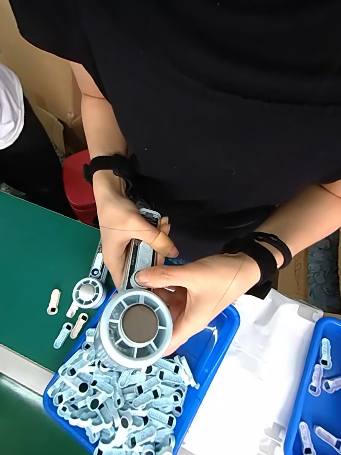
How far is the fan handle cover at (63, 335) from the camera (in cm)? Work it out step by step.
Opposite edges: (70, 322), (55, 349)
True size ~ 6.2 cm
Size in the image = sqrt((70 - 55)**2 + (349 - 322)**2) = 31 px
Focal length ~ 230 px
Distance from the camera = focal length * true size / size in the image = 230 * 6.2 / 31 = 46.0 cm
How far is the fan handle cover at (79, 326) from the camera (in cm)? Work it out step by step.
Opposite edges: (85, 313), (72, 339)
True size ~ 6.0 cm
Size in the image = sqrt((85 - 72)**2 + (339 - 313)**2) = 29 px
Distance from the camera = focal length * true size / size in the image = 230 * 6.0 / 29 = 47.6 cm
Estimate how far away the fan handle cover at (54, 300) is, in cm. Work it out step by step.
Opposite edges: (57, 288), (51, 315)
True size ~ 5.9 cm
Size in the image = sqrt((57 - 51)**2 + (315 - 288)**2) = 28 px
Distance from the camera = focal length * true size / size in the image = 230 * 5.9 / 28 = 48.5 cm
